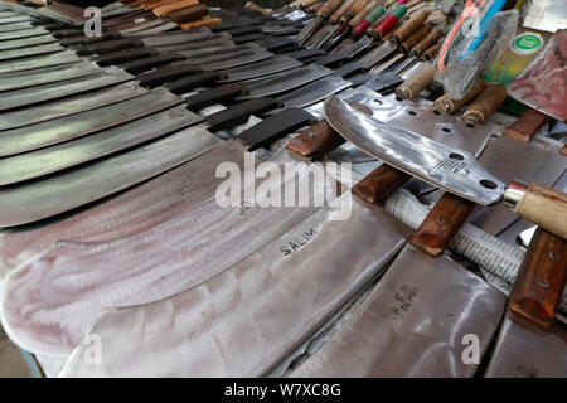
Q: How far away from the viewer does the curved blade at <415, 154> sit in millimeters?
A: 367 mm.
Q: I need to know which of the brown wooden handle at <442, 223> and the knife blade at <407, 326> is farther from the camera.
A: The brown wooden handle, it's more distant.
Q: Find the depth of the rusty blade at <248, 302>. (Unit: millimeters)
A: About 287 mm from the camera.
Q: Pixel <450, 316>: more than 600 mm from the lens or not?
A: no
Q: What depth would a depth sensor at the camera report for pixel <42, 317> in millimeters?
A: Roughly 275 mm from the viewpoint.
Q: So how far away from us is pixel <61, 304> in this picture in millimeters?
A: 284 mm.
